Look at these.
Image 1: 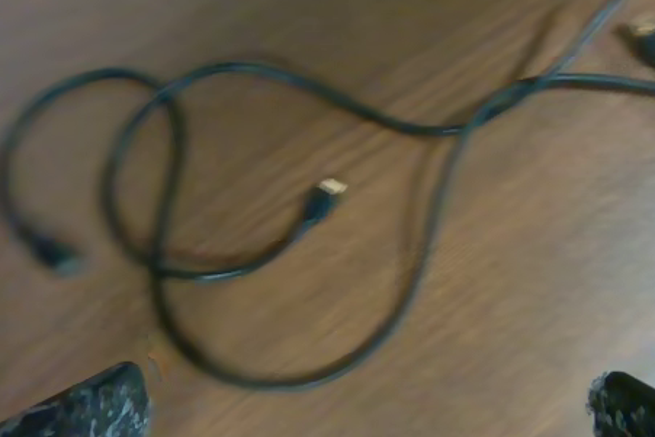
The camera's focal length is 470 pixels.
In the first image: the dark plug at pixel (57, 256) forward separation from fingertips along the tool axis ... 17 centimeters
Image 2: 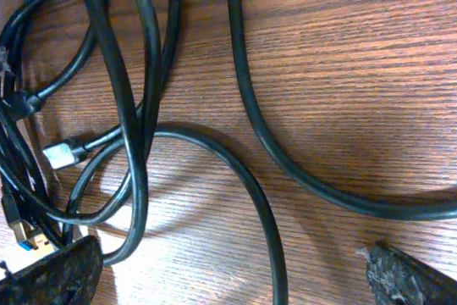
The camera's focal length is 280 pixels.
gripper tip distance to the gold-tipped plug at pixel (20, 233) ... 14 centimeters
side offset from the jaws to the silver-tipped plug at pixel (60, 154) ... left: 10 centimeters
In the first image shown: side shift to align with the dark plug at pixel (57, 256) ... left: 19 centimeters
